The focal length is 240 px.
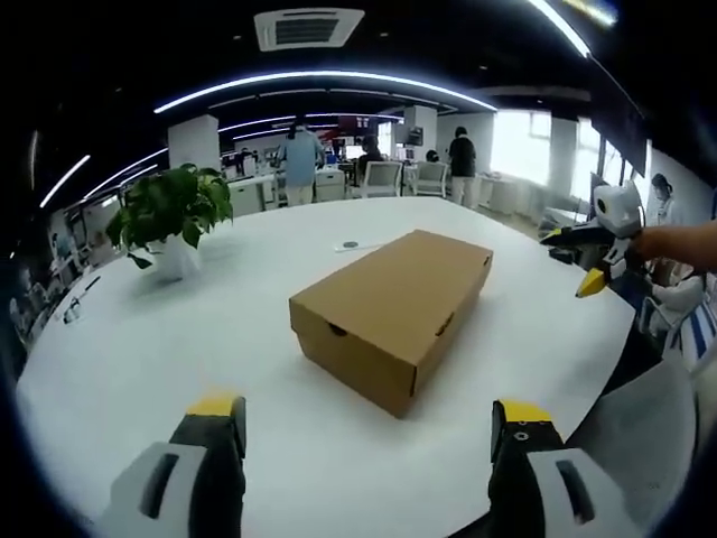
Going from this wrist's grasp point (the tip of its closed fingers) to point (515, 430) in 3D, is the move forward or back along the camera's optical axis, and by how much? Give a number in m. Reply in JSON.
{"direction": "back", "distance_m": 0.054}

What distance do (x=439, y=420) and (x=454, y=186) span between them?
3.62 m

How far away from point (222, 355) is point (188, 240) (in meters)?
0.29

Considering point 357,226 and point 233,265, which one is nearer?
point 233,265

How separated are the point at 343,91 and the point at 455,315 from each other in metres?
5.55

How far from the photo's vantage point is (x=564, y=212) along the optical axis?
1.56m

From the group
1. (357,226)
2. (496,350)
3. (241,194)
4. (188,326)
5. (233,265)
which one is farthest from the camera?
(241,194)

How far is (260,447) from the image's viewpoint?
0.19 meters

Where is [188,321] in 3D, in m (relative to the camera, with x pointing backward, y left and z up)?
(-0.345, 0.340, -0.054)

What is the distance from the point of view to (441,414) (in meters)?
0.23

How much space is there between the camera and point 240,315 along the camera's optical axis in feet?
1.20

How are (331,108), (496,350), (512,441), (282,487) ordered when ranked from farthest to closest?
(331,108), (496,350), (282,487), (512,441)

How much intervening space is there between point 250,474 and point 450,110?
6849 mm

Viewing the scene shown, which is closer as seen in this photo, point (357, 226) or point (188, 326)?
point (188, 326)

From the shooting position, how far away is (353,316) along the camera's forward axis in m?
0.22

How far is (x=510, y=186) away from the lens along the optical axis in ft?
12.14

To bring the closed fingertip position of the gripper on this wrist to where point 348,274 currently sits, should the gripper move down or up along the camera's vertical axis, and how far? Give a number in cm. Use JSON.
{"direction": "up", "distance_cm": 7.3}

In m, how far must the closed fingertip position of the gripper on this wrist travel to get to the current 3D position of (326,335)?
0.11

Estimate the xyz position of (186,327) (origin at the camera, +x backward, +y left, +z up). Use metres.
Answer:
(-0.329, 0.333, -0.064)

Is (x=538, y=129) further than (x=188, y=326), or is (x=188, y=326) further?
(x=538, y=129)

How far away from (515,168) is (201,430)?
17.656 feet

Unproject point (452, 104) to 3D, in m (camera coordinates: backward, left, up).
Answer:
(-4.056, -1.954, 4.474)

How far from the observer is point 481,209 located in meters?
4.06

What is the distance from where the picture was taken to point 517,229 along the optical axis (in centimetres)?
318.5

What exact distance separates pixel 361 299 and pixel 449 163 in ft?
11.62

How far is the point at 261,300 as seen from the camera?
1.315 feet

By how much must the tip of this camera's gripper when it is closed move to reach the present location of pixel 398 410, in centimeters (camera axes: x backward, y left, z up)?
(-9.2, -3.1, -6.9)
